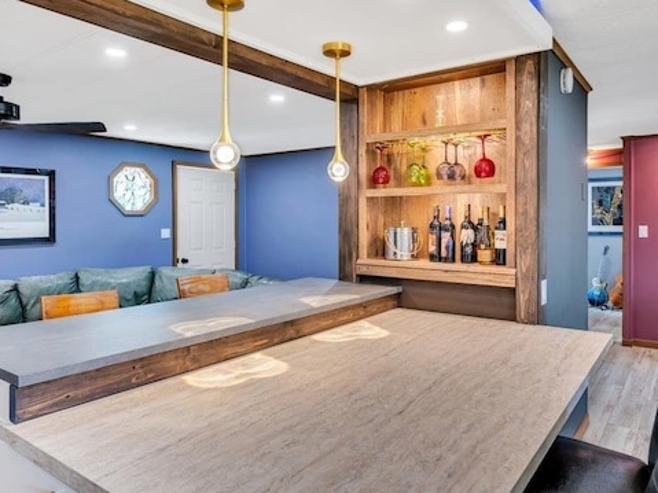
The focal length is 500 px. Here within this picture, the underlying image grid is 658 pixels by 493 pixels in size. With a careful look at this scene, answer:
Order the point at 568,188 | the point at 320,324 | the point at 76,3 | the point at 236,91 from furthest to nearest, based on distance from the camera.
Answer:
the point at 236,91, the point at 568,188, the point at 320,324, the point at 76,3

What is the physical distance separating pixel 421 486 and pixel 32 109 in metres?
4.24

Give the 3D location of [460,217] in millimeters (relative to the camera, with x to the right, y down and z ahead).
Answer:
(741, -163, 2812)

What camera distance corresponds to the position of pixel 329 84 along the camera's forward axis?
111 inches

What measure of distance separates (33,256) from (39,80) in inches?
95.4

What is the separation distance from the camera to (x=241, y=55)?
2307 mm

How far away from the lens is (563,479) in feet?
4.75

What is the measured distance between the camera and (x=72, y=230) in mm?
5321

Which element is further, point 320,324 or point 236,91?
point 236,91

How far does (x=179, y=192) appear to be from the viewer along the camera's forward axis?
638 centimetres

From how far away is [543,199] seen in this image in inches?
95.6

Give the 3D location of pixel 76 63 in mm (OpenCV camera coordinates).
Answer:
(-1427, -1034, 2858)

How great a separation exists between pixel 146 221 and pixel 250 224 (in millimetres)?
1636

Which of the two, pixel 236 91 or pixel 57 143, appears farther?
pixel 57 143

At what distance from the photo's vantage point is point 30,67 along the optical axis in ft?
9.56

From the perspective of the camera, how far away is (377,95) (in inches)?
118

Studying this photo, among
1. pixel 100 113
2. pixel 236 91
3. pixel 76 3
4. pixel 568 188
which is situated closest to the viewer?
pixel 76 3

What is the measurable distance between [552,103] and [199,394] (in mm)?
2195

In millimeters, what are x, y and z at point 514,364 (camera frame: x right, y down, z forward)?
(641, 407, 1737)

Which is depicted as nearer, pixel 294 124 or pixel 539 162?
pixel 539 162

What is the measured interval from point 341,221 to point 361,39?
115cm

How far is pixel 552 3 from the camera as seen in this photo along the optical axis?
2.06 meters

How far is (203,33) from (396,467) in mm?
1878
